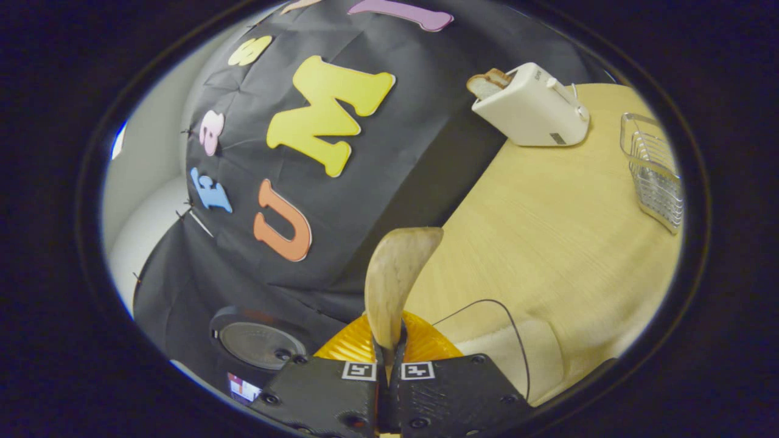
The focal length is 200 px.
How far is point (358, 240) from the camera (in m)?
0.681
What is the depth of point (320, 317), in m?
1.002
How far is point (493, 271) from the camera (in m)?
0.331
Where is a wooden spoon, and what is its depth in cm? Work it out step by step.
Location: (392, 277)
Opposite edges: (367, 269), (412, 288)
Span in pixels = sqrt((412 - 367)^2 + (288 - 269)^2) = 49 px
Physical span: about 2.4 cm
Depth = focal length * physical span / span in pixels = 200 * 2.4 / 49 = 9.8 cm
